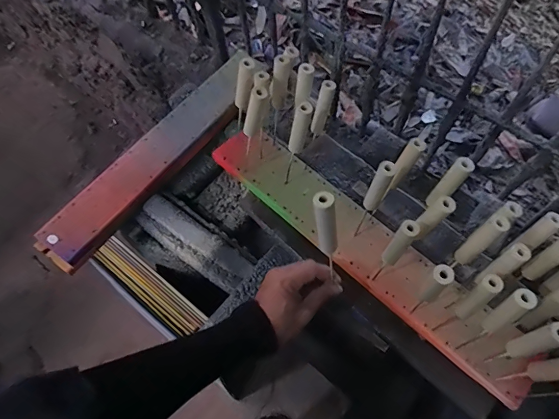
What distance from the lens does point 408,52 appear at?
2.125 m

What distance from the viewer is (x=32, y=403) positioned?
13.26 inches

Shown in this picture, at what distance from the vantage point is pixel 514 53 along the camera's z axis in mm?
2414

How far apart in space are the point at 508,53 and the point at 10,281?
283.9 cm

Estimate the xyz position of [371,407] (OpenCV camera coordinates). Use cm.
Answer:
(13.7, 29.4, 58.7)

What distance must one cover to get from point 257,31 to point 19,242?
1449 millimetres

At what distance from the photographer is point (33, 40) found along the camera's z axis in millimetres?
2133

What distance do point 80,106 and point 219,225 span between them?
5.184 feet

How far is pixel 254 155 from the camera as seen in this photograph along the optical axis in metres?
0.646

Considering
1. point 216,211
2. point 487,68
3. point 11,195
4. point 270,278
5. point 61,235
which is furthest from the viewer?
point 487,68

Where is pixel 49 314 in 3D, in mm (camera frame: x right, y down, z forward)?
(-889, 406, 1595)

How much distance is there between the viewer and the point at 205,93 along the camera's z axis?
84.4 centimetres

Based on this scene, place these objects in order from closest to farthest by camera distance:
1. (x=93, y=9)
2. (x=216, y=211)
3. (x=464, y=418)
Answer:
(x=464, y=418)
(x=216, y=211)
(x=93, y=9)

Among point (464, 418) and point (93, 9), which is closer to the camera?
point (464, 418)

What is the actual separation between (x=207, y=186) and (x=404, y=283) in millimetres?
462

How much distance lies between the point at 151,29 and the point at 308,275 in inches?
54.64

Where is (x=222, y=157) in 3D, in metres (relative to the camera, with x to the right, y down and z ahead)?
(-0.091, -0.084, 0.654)

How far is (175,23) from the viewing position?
148.0 centimetres

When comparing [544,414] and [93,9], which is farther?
[93,9]

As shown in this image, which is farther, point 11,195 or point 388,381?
point 11,195

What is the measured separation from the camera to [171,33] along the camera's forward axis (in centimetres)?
149.9

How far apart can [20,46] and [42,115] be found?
0.469 m

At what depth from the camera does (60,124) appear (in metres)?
2.022
